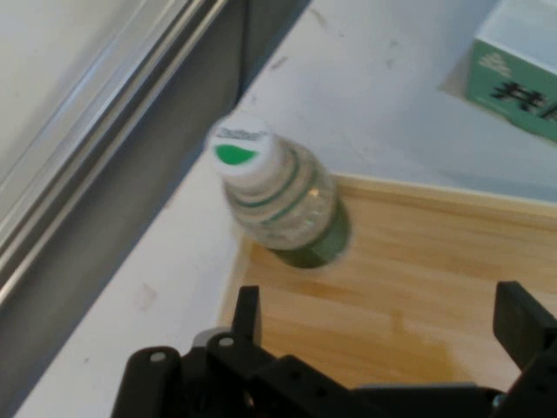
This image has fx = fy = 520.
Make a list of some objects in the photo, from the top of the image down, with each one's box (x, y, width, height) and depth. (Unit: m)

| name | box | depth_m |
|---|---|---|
| green box | [466, 0, 91, 141] | 0.350 |
| clear plastic bottle | [209, 112, 141, 156] | 0.258 |
| wooden board | [221, 176, 336, 213] | 0.385 |

